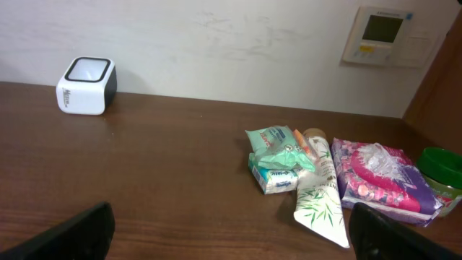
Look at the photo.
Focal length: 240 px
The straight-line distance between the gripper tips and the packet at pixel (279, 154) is 25.3 centimetres.
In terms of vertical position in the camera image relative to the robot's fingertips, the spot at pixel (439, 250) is further down.
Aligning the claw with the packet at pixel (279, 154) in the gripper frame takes 7.2 centimetres right and 10.2 centimetres down.
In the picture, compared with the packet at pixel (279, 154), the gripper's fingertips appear lower.
